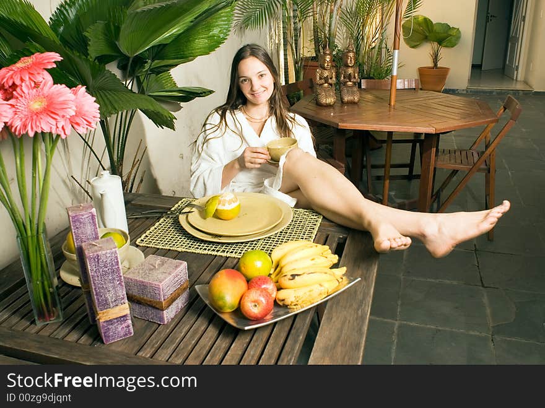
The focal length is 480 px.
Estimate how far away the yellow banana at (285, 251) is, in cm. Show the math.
Opposite edges: (272, 267), (312, 242)
Physical size ~ 13.6 cm
Size in pixels = sqrt((312 - 272)**2 + (267 - 242)**2) = 47 px
Depth = focal length * physical size / size in pixels = 480 * 13.6 / 47 = 138.9 cm
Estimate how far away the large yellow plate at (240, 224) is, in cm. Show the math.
Opposite edges: (181, 224), (292, 211)
Physical size ~ 36.9 cm
Size in pixels = sqrt((292 - 181)**2 + (224 - 211)**2) = 112 px
Depth = focal length * physical size / size in pixels = 480 * 36.9 / 112 = 158.1 cm
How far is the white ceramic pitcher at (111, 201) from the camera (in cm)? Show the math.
Opposite edges: (104, 170), (112, 228)
Physical size ~ 18.8 cm
Size in pixels = sqrt((112 - 104)**2 + (228 - 170)**2) = 59 px
Depth = focal length * physical size / size in pixels = 480 * 18.8 / 59 = 152.9 cm
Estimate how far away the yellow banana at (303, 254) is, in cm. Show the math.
Opposite edges: (278, 263), (328, 247)
Physical size ~ 15.0 cm
Size in pixels = sqrt((328 - 278)**2 + (263 - 247)**2) = 52 px
Depth = focal length * physical size / size in pixels = 480 * 15.0 / 52 = 138.5 cm
